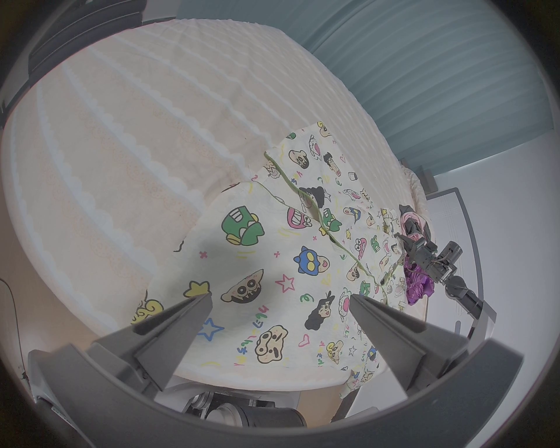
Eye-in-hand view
Prompt: camera distance: the point at (141, 240) less than the point at (337, 141)? Return a boolean.
Response: true

Prompt: Say the depth of the point at (318, 115). (Unit: mm)
Response: 358 millimetres

Prompt: Quick one: depth of the point at (350, 141) in mm?
Response: 436 millimetres

Prompt: Which has the lower depth value, the point at (292, 112) or the point at (371, 126)?
Response: the point at (292, 112)

Prompt: Estimate, in the real 3D scene, the distance from the point at (350, 141) to the point at (318, 115). (Unit: mm)
Response: 151 millimetres

